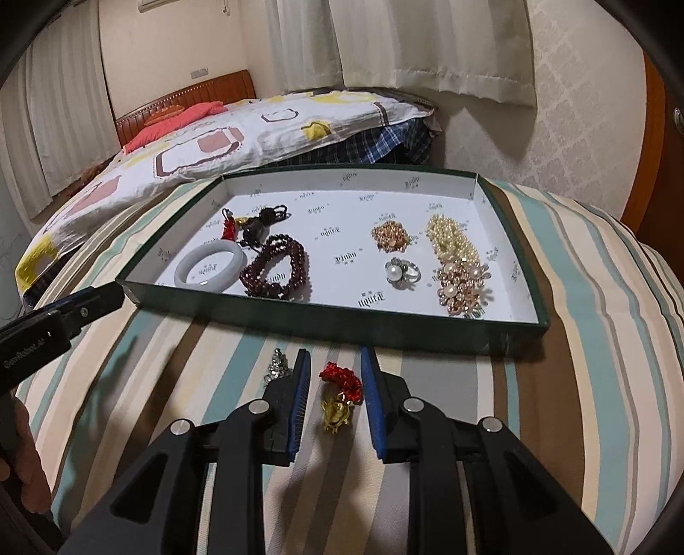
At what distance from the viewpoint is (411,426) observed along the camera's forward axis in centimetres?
7.3

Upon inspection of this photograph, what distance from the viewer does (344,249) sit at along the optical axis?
0.22 m

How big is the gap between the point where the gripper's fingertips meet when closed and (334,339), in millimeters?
28

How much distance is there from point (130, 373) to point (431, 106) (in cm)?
103.6

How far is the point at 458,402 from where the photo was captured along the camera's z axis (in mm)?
122

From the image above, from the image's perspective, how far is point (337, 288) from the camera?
19.0 centimetres

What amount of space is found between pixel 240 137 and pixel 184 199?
0.36 meters

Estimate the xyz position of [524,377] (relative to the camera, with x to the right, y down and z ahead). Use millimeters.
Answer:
(115, 51, 122)

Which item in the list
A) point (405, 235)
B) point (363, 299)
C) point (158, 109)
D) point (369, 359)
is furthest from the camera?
point (158, 109)

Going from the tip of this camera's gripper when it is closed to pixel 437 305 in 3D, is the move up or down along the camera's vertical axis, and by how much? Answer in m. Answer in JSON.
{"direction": "up", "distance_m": 0.028}

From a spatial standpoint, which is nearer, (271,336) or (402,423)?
(402,423)

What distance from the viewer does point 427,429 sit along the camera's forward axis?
6.6cm

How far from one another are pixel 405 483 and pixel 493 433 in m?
0.06

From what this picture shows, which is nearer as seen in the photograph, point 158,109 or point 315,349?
point 315,349

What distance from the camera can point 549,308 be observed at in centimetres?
14.9

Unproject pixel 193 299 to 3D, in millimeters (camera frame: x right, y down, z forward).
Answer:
(-96, 5, 160)

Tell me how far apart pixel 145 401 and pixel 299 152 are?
2.211ft

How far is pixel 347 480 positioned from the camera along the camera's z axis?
0.10 meters

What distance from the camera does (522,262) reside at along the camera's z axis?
0.15 meters

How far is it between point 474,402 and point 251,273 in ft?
0.57

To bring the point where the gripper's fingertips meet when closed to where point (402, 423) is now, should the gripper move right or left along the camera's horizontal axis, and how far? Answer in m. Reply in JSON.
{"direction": "right", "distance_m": 0.021}

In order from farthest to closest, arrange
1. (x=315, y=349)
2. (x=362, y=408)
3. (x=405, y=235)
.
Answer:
(x=405, y=235), (x=315, y=349), (x=362, y=408)

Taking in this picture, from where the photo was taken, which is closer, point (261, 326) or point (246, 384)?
point (246, 384)

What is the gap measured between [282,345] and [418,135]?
90.1cm

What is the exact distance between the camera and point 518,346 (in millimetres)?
123

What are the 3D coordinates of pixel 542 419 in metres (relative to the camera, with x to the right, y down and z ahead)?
(0.119, 0.072, 0.101)

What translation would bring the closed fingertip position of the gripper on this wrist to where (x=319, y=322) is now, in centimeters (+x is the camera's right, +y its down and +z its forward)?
(-0.9, -2.0, 1.6)
